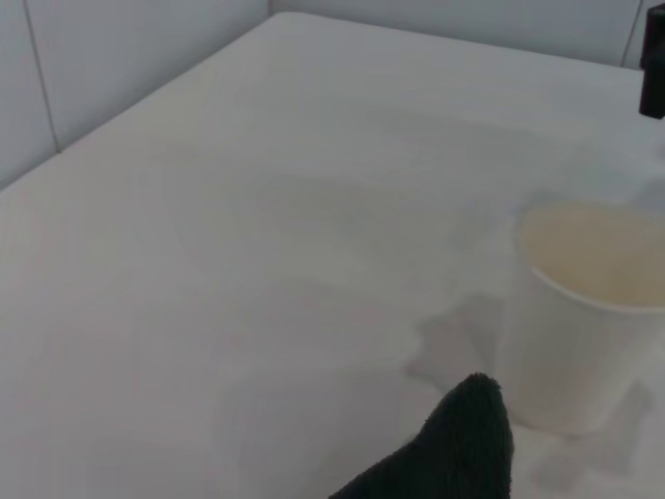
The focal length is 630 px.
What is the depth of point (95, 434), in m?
0.257
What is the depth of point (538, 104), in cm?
57.0
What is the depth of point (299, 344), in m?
0.307
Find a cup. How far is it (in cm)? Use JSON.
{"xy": [587, 313], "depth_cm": 22.3}
